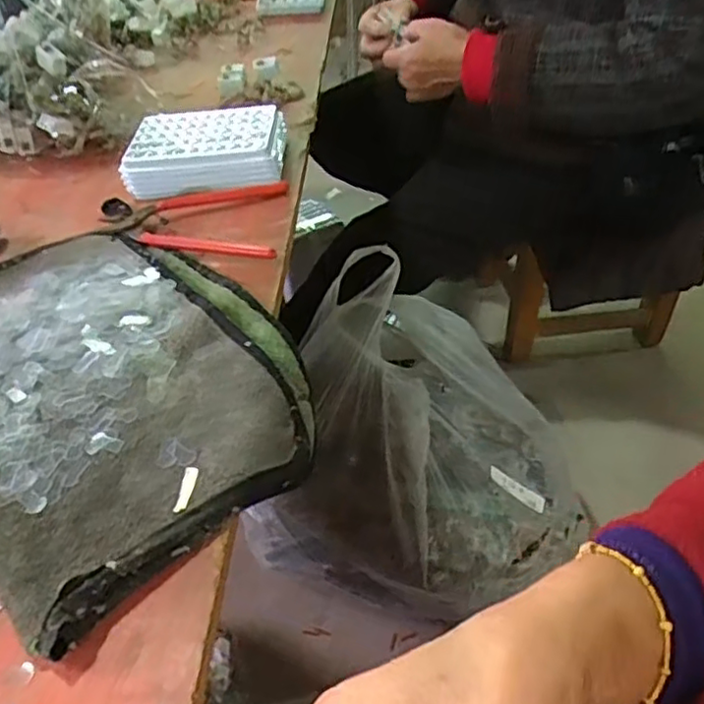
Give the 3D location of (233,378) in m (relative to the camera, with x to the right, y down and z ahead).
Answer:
(-0.067, 0.015, 0.367)

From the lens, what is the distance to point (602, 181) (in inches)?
32.89

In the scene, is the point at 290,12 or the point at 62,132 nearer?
the point at 62,132

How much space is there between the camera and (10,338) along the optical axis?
39.9 centimetres

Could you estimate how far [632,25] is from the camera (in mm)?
660

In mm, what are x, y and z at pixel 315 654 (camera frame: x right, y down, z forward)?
(-46, 373, 802)

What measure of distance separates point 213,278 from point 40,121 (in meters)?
0.262

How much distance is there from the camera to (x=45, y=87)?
0.575 meters

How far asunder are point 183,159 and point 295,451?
0.286 meters

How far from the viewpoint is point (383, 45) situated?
0.801 metres

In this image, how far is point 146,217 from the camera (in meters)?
0.499

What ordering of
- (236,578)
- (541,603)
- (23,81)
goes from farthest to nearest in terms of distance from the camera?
(236,578) > (23,81) > (541,603)

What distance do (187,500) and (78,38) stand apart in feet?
1.588

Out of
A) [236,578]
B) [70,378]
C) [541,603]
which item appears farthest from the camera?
[236,578]

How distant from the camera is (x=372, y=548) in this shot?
27.79 inches

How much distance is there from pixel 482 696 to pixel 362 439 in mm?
586

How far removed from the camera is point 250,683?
75.4 centimetres

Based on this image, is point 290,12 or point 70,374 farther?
point 290,12

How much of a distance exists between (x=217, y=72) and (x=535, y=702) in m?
0.677

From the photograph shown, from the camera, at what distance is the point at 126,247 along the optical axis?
466mm

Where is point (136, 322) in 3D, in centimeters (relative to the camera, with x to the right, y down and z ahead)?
(-13.5, -1.9, 40.7)

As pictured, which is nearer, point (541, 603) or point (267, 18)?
point (541, 603)

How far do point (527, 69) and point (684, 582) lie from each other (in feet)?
1.953
